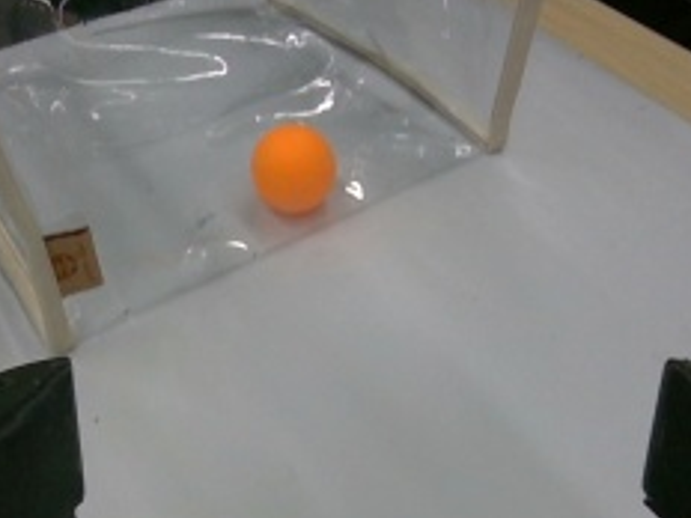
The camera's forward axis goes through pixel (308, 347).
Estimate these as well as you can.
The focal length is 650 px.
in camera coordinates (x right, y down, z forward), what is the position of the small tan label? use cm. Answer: -8.7, -3.7, 23.6
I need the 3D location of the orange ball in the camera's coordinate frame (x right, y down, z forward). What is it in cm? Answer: -0.7, -8.5, 29.3
